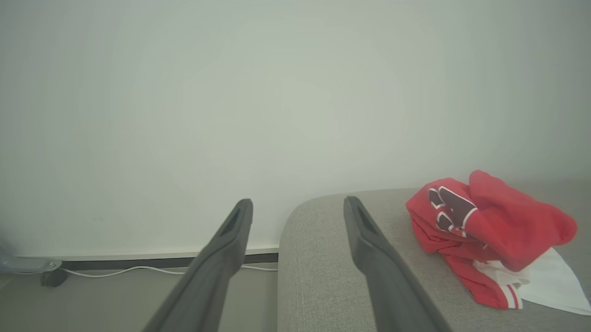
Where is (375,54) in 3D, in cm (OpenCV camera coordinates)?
(17.6, -28.0, 48.6)

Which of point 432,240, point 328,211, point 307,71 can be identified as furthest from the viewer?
point 307,71

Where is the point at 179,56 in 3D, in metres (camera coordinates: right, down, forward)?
(-0.243, -0.272, 0.476)

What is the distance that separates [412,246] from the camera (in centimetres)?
32.2

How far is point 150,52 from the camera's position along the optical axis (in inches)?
18.48

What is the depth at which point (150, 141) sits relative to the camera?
568mm

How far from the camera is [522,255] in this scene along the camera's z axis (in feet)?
0.538

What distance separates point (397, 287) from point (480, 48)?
65.4cm

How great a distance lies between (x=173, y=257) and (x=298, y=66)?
0.697m

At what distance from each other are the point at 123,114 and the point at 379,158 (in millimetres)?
649

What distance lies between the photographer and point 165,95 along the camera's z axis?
0.514 meters

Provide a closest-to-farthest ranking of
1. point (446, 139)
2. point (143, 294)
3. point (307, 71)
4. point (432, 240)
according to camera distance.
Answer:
1. point (432, 240)
2. point (307, 71)
3. point (446, 139)
4. point (143, 294)

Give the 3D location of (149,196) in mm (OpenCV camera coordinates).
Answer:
(-414, 36, 646)

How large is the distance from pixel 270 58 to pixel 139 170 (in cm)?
45.1

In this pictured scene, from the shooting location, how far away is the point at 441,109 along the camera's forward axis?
550 millimetres

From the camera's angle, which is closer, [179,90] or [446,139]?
[179,90]

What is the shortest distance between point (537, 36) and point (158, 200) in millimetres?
1027

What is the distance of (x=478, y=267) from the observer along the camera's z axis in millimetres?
233

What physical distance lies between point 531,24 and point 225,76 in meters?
0.678

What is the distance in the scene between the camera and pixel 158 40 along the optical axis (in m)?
0.460

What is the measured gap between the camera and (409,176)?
0.645m

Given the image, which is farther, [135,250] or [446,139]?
[135,250]

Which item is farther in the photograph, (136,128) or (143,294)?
(143,294)
